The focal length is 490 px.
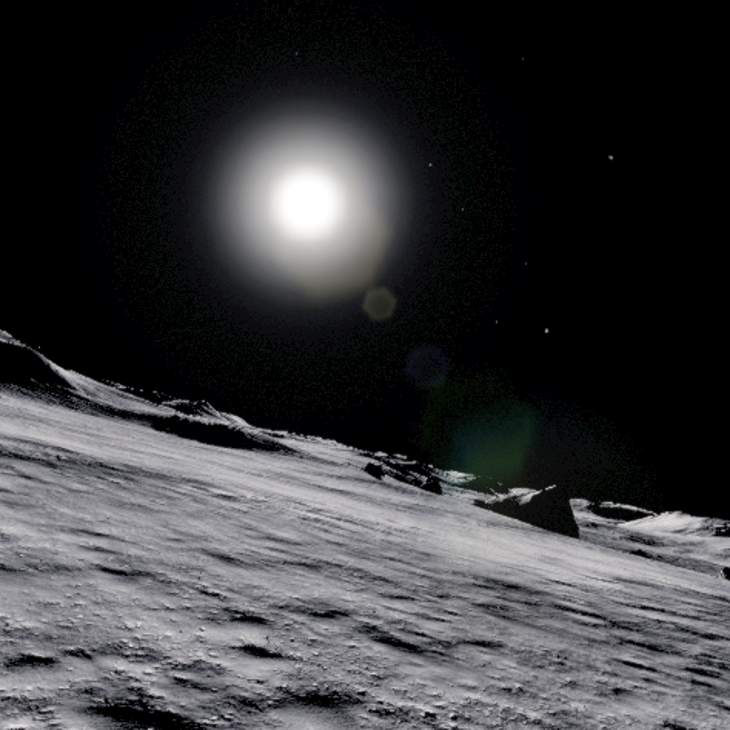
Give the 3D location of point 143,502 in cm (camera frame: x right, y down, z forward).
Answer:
(-576, 364, 1379)

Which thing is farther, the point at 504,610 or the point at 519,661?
the point at 504,610

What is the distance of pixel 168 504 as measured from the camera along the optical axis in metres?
14.4

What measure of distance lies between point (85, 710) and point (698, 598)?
27073mm

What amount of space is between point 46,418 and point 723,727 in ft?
127

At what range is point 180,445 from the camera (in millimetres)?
40992

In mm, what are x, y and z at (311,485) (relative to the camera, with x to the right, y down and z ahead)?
(-3287, 7900, 33109)

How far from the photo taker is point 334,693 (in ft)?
18.3

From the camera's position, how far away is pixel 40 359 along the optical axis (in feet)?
215

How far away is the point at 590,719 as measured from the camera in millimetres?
6413

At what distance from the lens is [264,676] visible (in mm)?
5631

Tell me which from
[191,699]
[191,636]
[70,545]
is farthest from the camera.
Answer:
[70,545]

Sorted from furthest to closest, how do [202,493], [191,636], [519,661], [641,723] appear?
1. [202,493]
2. [519,661]
3. [641,723]
4. [191,636]

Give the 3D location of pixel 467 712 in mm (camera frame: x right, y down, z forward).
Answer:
(1206, 3978, 5850)

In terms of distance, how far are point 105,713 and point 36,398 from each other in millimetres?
57269

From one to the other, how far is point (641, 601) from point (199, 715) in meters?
18.1

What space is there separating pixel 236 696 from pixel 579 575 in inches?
771

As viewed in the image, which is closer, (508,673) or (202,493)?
(508,673)

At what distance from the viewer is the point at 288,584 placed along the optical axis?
936 centimetres

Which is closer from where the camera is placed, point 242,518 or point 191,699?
point 191,699

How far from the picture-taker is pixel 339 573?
436 inches

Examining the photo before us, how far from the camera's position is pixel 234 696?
5092 millimetres

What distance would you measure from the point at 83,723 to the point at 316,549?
917 centimetres
